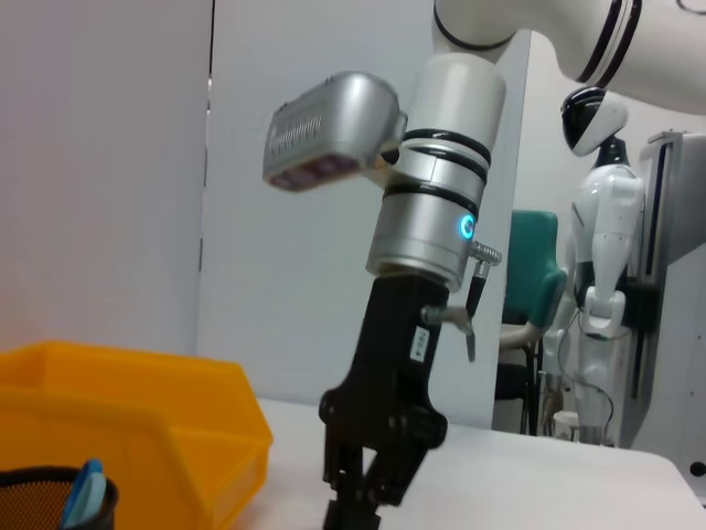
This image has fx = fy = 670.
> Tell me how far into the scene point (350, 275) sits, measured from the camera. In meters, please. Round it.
Its depth is about 0.86 meters.
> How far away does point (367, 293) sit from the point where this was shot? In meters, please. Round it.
Depth: 0.86 meters.
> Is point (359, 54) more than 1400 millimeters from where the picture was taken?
No
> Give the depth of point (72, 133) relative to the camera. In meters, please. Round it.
That's 0.62 meters.
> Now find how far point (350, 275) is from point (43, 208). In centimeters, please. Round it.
They're about 39 centimeters apart.
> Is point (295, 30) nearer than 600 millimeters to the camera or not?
No
